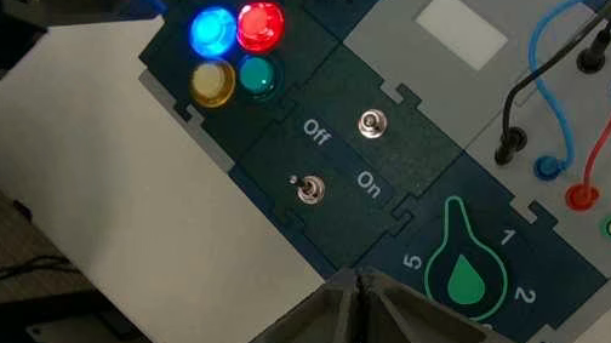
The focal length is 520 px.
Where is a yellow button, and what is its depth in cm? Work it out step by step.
Position in the image: (213, 78)
Opposite edges: (213, 62), (213, 108)
Apparent size = 108 - 62 = 46 px
Real size ≈ 2.9 cm
Distance from the camera = focal length · real size / apparent size = 520 · 2.9 / 46 = 32.8 cm
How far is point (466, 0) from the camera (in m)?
0.290
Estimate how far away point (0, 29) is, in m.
0.186
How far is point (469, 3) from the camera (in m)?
0.290
